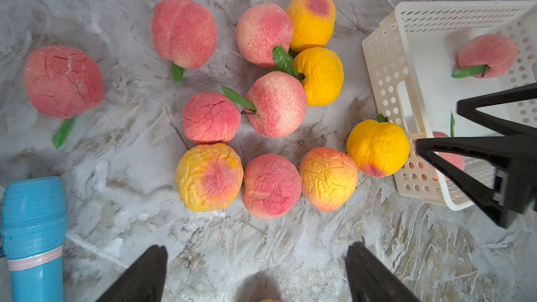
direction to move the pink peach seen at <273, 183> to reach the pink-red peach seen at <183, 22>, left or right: left
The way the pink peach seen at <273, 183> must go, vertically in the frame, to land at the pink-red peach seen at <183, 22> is up.
